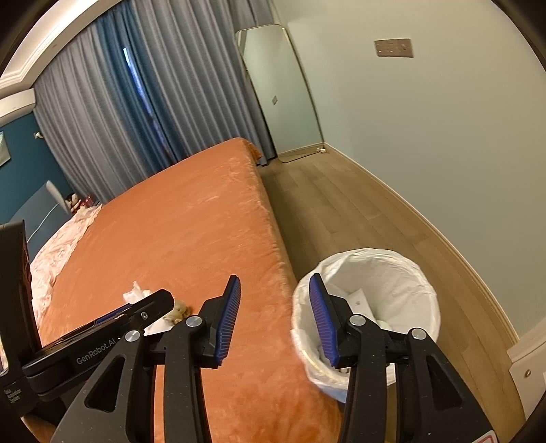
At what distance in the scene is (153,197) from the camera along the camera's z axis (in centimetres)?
107.3

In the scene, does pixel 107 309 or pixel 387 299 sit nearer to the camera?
pixel 387 299

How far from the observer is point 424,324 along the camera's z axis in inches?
10.46

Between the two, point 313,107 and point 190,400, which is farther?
point 313,107

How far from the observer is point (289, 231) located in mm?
1276

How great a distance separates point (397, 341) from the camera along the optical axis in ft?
0.214

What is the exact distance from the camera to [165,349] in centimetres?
6.2

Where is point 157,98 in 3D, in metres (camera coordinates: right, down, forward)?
(-1.074, -1.203, 1.466)

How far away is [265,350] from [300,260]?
0.781 meters

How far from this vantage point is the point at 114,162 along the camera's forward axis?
5.520ft

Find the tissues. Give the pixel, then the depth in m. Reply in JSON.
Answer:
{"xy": [137, 293], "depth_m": 0.487}

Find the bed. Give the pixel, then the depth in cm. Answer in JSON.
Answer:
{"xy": [191, 211], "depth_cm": 77.9}

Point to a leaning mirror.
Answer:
[283,92]

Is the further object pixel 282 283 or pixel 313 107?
pixel 313 107

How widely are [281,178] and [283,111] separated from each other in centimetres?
69.8

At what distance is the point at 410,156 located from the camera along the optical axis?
2.925 ft

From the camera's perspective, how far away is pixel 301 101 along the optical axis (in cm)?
179.6

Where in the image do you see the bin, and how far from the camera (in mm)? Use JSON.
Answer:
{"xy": [386, 273], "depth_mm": 384}

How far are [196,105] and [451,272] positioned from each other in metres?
2.246

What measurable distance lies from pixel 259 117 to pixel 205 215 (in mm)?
1501

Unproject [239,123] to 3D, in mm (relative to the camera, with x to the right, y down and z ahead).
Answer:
(-327, -998, 1803)
